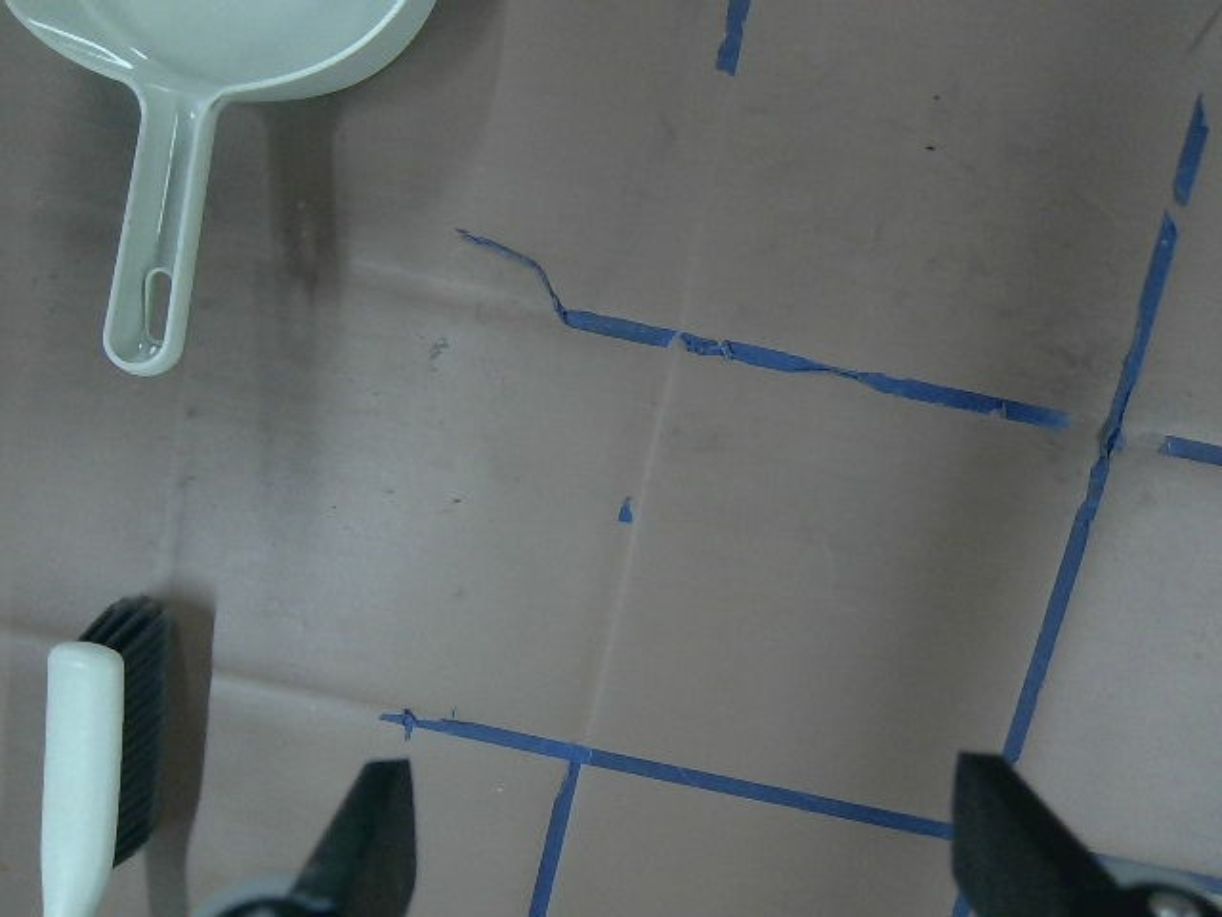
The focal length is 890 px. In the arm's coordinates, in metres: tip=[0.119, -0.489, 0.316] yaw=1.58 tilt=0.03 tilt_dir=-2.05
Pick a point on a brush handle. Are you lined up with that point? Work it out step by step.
Brush handle: pixel (83, 765)
Going straight down, the gripper lands at: (656, 507)
Gap right in the picture ≈ -0.299 m
Gap up in the picture ≈ -0.122 m
Picture right, in the arm's axes = (cos(yaw), sin(yaw)) = (cos(1.58), sin(1.58)) = (-0.009, 1.000)
Picture up, in the arm's axes = (-sin(yaw), cos(yaw)) = (-1.000, -0.009)
Move = gap right × picture right + gap up × picture up = -0.299 × (-0.009, 1.000) + (-0.122) × (-1.000, -0.009) = (0.125, -0.298) m
Target = tip + move = (0.119, -0.489) + (0.125, -0.298) = (0.244, -0.787) m
Distance to move = √(0.125² + (-0.298)²) = 0.323 m
Lined up (within 0.02 m)? 0.323 ≥ 0.02, so no
